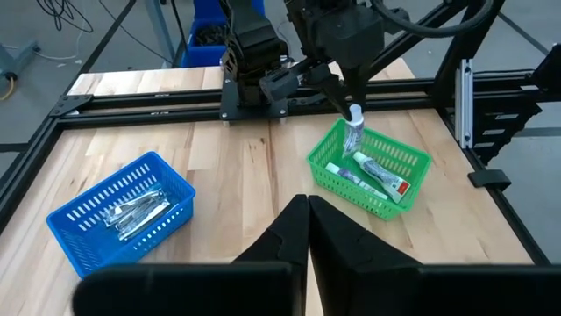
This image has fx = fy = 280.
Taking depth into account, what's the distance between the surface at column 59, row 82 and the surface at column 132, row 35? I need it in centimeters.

Estimated: 73.3 cm.

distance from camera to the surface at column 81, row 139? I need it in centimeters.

Around 51.5 cm.

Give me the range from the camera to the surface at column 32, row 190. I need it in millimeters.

Close to 444 mm.

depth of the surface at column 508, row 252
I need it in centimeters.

37.6 cm.

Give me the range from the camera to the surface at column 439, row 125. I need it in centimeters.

About 53.5 cm.

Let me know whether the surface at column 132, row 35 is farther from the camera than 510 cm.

No.

